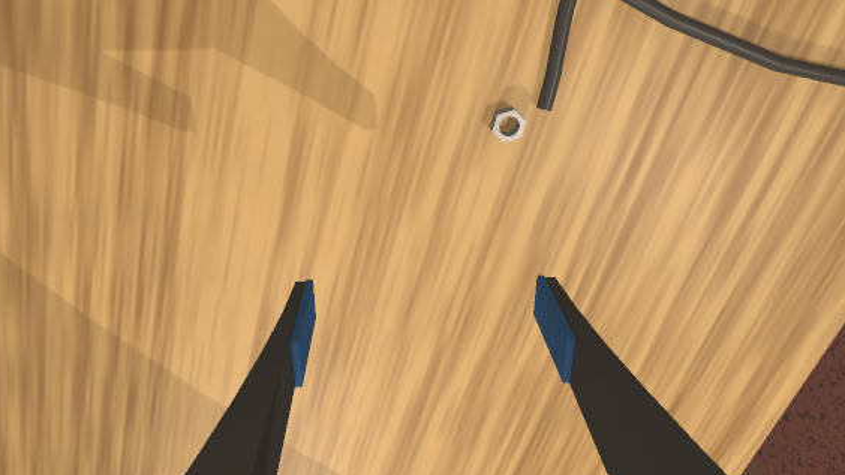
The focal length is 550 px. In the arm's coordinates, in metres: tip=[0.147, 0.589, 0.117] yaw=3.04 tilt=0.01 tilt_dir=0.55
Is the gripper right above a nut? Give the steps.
Nut: pixel (514, 131)
Spot straight below the gripper: (414, 184)
Error right in the image ≈ 0.044 m
Error up in the image ≈ 0.026 m
Image right, in the arm's axes = (cos(yaw), sin(yaw)) = (cos(3.04), sin(3.04)) = (-0.995, 0.101)
Image up, in the arm's axes = (-sin(yaw), cos(yaw)) = (-0.101, -0.995)
Move = error right * image right + error up * image up = 0.044 * (-0.995, 0.101) + 0.026 * (-0.101, -0.995) = (-0.046, -0.021) m
New position = tip + move = (0.147, 0.589) + (-0.046, -0.021) = (0.101, 0.568) m
Length of the move = sqrt((-0.046)^2 + (-0.021)^2) = 0.051 m
Lined up (within 0.02 m)? 0.051 >= 0.02, so no
